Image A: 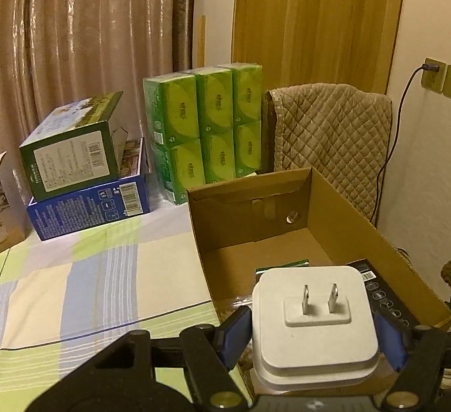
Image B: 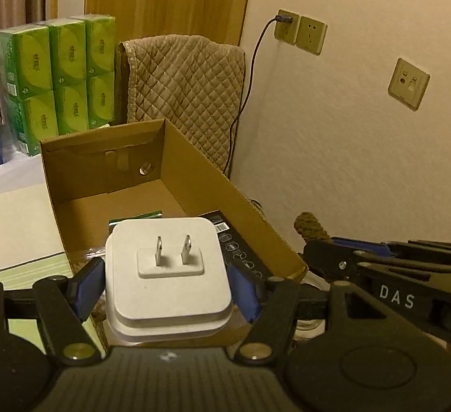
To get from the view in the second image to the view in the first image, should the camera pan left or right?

left

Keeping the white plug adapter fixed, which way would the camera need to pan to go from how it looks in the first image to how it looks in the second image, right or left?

right

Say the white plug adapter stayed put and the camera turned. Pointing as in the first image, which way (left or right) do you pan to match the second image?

right

